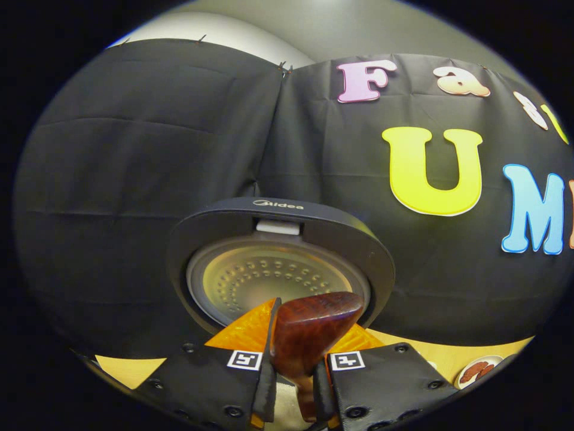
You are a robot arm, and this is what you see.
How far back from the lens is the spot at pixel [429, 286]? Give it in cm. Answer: 41.2 centimetres
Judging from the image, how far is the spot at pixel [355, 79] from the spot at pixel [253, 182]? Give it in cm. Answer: 67.7 centimetres
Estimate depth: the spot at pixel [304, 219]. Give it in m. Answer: 0.119 metres
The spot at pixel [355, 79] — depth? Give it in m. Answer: 0.569 metres
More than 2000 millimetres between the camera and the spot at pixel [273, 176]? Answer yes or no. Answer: no
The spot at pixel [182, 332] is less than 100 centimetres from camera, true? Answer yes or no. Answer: yes
